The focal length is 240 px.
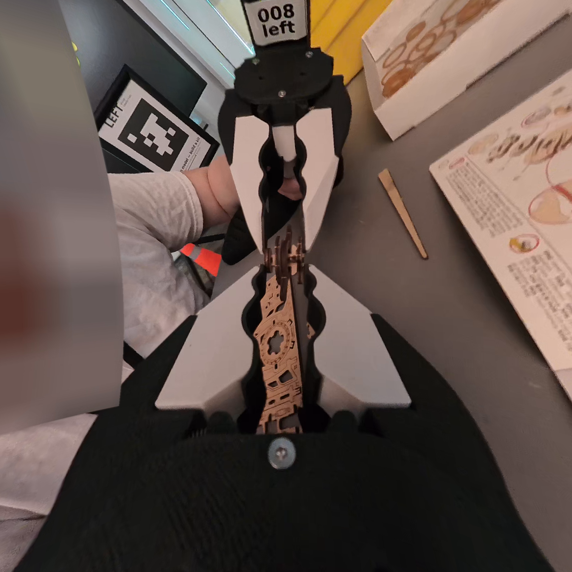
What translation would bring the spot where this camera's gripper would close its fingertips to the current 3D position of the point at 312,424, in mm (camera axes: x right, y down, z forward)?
(19, 106, 8)

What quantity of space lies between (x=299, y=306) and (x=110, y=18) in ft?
4.87

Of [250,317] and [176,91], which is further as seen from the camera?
[176,91]

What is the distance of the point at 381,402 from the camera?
0.06 m

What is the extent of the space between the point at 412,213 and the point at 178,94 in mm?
1413

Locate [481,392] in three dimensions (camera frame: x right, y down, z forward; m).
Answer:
(0.086, 0.047, 0.106)

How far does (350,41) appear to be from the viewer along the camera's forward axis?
309 mm

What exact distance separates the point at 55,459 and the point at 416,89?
1.473 ft

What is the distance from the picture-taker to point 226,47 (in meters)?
2.10

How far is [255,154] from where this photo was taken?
0.532 feet

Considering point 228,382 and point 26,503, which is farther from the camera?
point 26,503

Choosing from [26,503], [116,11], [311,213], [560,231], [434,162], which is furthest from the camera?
[116,11]

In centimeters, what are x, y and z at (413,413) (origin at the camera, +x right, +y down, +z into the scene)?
(3.2, 3.2, 6.1)

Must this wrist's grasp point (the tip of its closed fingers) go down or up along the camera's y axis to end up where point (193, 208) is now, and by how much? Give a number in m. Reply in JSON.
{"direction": "up", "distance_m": 0.118}

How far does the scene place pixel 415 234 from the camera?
15.9 cm

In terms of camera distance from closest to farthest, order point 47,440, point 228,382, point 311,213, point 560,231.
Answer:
1. point 228,382
2. point 560,231
3. point 311,213
4. point 47,440

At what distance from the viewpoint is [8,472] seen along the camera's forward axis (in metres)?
0.20

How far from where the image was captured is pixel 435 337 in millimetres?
128

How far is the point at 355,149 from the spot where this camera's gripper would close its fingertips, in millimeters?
192

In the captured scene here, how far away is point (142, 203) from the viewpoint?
1.168 ft

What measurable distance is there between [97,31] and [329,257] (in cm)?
148.1

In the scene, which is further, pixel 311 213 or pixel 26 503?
pixel 26 503

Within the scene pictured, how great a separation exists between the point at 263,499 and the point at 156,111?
99.2cm

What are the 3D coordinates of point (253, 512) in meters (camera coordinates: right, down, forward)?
(-0.006, 0.040, 0.042)

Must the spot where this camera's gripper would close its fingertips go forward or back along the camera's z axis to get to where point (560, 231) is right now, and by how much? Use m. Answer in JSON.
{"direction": "back", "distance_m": 0.058}

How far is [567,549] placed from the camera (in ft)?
0.25
